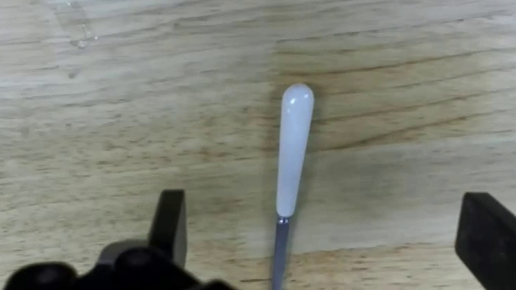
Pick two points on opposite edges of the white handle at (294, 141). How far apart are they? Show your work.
Real size ≈ 6.1 cm
Opposite edges: (288, 216), (299, 84)
Size in the image = √((299 - 288)² + (216 - 84)²) = 132 px
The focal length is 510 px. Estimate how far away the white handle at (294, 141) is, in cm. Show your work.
Distance = focal length · real size / size in the image = 510 · 6.1 / 132 = 23.6 cm
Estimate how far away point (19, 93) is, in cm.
22.7
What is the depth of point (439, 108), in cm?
22.5
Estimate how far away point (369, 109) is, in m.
0.226
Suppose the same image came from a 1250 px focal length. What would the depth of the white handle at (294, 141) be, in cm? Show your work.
Distance = focal length · real size / size in the image = 1250 · 6.1 / 132 = 57.8 cm
